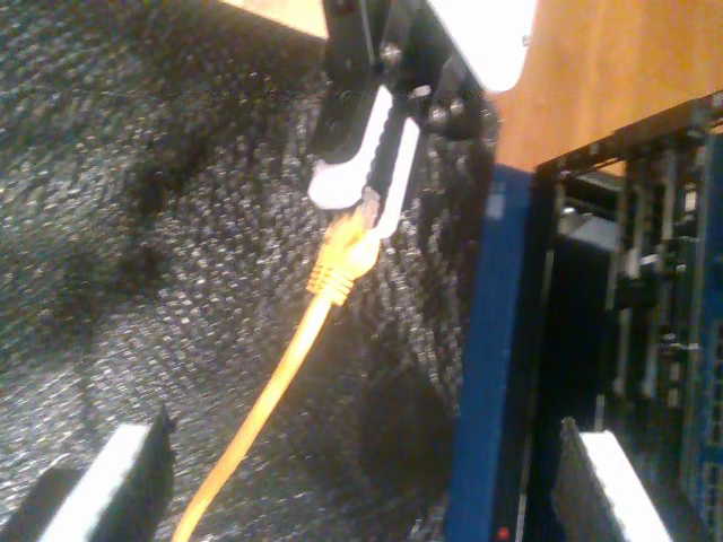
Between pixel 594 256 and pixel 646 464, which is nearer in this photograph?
pixel 646 464

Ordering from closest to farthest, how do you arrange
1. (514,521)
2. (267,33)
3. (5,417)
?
(5,417) → (267,33) → (514,521)

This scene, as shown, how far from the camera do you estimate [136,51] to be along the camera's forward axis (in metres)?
0.513

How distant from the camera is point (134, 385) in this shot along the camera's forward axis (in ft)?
1.636

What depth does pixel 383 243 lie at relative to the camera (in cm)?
59.2

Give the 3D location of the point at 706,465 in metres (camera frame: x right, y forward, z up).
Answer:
(0.231, 0.475, -0.135)

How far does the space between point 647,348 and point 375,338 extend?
21.5 cm

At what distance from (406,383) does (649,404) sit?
19.4 centimetres

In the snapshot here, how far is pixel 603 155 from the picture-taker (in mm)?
636

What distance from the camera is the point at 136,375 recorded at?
0.500 m

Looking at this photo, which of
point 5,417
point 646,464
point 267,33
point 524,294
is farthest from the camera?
point 524,294

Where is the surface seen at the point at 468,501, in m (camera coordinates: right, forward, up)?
(0.093, 0.653, -0.220)

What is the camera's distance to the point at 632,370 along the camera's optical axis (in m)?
0.541

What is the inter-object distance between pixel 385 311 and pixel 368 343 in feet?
0.105

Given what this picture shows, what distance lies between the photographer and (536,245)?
70.9cm

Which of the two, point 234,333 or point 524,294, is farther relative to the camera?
point 524,294

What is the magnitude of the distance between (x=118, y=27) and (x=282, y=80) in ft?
0.419

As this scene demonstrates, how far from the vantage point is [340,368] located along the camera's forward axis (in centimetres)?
57.0

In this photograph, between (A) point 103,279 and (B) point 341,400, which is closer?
(A) point 103,279

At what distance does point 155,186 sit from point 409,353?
0.252 meters

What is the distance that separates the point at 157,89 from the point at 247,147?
0.078 m

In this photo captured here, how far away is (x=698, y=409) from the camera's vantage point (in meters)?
0.488

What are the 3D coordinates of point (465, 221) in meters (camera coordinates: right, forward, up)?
(0.088, 0.633, 0.043)
